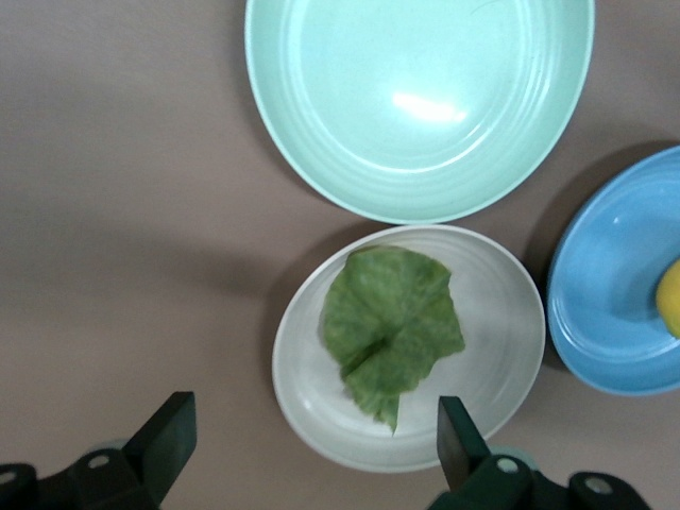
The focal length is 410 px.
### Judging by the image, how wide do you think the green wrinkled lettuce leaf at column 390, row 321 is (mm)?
I'd put it at 94 mm.

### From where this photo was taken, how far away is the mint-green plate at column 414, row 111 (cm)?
Approximately 25.5 cm.

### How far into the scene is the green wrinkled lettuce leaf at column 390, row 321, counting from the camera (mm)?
The green wrinkled lettuce leaf at column 390, row 321 sits about 269 mm away.

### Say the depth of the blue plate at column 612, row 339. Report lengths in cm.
Roughly 33.4 cm.

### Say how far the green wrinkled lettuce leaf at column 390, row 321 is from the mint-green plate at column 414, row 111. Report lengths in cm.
About 13.4 cm.

